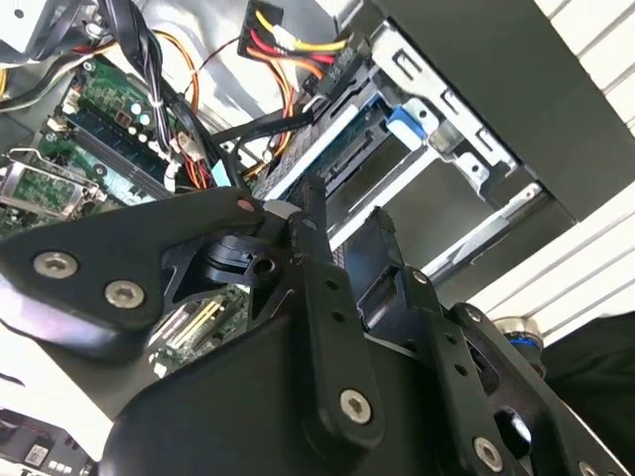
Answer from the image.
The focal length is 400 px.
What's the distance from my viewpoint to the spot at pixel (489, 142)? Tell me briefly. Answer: Approximately 16.0 centimeters.
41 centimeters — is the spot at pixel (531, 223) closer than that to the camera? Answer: Yes.
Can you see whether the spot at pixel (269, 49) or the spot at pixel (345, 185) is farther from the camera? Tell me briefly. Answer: The spot at pixel (345, 185) lies farther out.
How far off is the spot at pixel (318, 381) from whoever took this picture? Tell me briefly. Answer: Somewhere near 6.4 centimeters.
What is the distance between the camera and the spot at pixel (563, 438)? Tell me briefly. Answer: About 8.0 centimeters.
